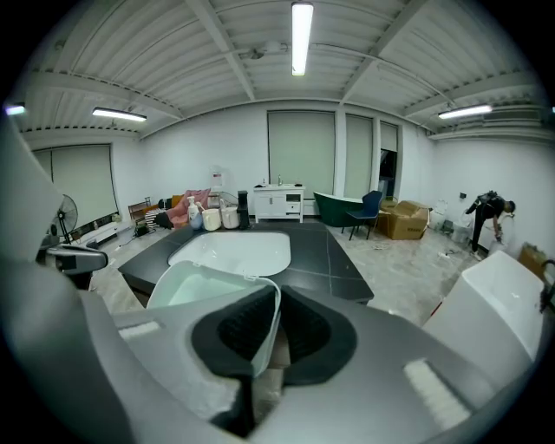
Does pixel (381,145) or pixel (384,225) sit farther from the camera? That would be pixel (381,145).
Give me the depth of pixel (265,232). Approximately 0.60 metres.
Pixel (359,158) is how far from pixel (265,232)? Somewhere around 3.35 metres.
